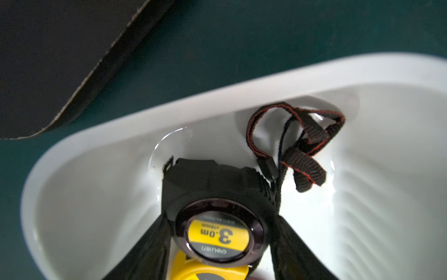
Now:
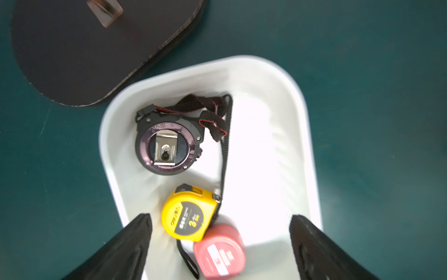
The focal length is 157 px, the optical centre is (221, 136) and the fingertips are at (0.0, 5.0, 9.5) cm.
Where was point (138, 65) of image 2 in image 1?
[96, 64]
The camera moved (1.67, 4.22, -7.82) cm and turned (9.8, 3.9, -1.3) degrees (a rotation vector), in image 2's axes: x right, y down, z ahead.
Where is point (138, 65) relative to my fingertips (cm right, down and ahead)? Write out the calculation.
Same point in image 1: (96, 64)
Lens distortion: small
Corrected for the turn = (96, 64) rotated by (-9.8, -3.9, 1.3) degrees = (88, 89)
Disparity in x = 88 - 138 = -50 px
Pixels from centre = 88 - 221 = -133 px
Depth = (focal length * move right - pixels from centre * move ahead) / disparity = (157 * 1.67 - (-133) * (-7.82)) / (-50) = (262.19 - 1040.06) / (-50) = -777.87 / (-50) = 15.6 cm
Right of the camera ≈ -8.2 cm
Down from the camera ≈ -6.6 cm
Offset = (right, down, depth) - fingertips = (-8.2, -6.6, 15.6) - (0.0, 5.0, 9.5) = (-8.2, -11.6, 6.1) cm
Would closing now pinch that exact spot? no
